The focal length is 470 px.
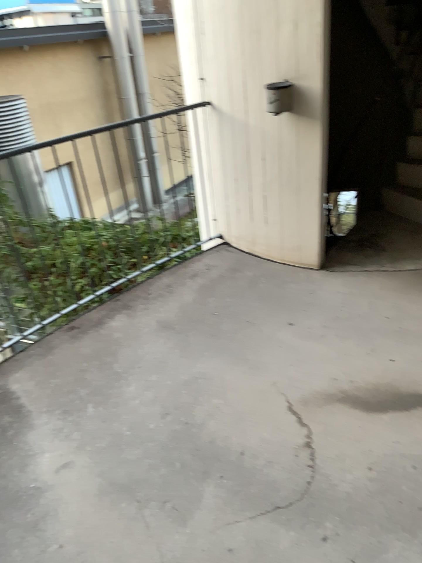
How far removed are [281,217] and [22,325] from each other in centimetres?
171

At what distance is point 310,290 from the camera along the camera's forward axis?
287cm

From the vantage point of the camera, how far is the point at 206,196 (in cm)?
350

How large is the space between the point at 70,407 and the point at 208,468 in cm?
74

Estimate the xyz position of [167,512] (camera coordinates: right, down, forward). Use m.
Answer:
(-0.15, 0.82, 1.62)

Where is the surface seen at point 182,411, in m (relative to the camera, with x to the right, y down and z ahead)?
(-0.12, 0.59, 2.05)

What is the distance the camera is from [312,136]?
2723 millimetres

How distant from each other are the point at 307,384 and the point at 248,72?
182 centimetres

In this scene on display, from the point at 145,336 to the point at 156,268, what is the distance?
0.79 m

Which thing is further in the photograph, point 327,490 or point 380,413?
point 380,413

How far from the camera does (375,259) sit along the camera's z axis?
3154 millimetres

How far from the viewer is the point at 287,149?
2840 mm

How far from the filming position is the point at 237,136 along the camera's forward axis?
302cm

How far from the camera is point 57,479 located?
1782 mm

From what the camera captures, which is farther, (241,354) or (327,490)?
(241,354)

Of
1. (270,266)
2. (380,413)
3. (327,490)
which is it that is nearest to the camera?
(327,490)

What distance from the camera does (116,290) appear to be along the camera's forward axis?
121 inches

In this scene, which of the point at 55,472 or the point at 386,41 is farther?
the point at 386,41

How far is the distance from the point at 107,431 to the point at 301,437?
802mm

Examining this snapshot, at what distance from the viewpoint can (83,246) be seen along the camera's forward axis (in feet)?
9.51

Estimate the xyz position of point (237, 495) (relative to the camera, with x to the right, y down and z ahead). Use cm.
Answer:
(10, 78, 166)

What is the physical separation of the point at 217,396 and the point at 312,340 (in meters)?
0.61

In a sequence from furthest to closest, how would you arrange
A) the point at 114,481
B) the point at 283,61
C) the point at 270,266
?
the point at 270,266, the point at 283,61, the point at 114,481
